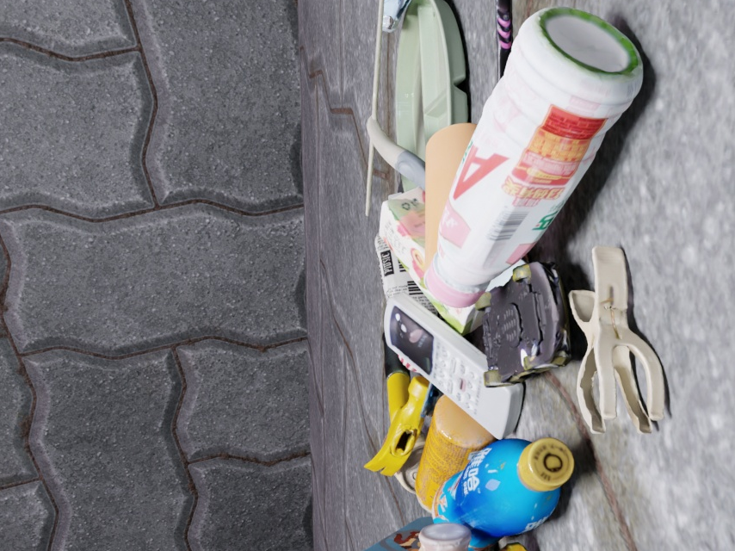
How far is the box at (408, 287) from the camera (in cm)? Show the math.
Edges: (385, 242), (385, 372)
Real span parallel to the image plane ≈ 12.6 cm
Span in pixels = 372 - 242 = 130 px
Focal length ≈ 790 px
Depth = focal length · real span / span in pixels = 790 · 12.6 / 130 = 76.6 cm
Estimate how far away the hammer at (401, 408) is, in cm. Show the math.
Edges: (385, 340), (364, 466)
Real span parallel to the image plane ≈ 14.8 cm
Span in pixels = √((385 - 364)² + (466 - 340)²) = 128 px
Depth = focal length · real span / span in pixels = 790 · 14.8 / 128 = 91.3 cm
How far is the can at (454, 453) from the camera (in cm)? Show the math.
Edges: (485, 429), (419, 503)
Real span parallel to the image plane ≈ 8.9 cm
Span in pixels = √((485 - 419)² + (503 - 429)²) = 99 px
Depth = focal length · real span / span in pixels = 790 · 8.9 / 99 = 71.0 cm
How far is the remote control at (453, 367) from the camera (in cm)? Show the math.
Edges: (384, 311), (519, 418)
Real span parallel to the image plane ≈ 14.3 cm
Span in pixels = √((519 - 384)² + (418 - 311)²) = 172 px
Depth = focal length · real span / span in pixels = 790 · 14.3 / 172 = 65.7 cm
